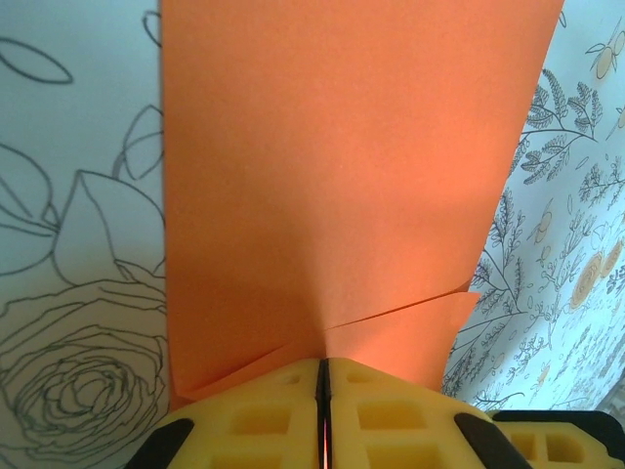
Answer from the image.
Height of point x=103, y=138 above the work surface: 0 mm
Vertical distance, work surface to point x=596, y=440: 46 mm
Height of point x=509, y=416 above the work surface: 22 mm
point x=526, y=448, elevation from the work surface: 31 mm
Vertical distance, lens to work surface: 56 mm
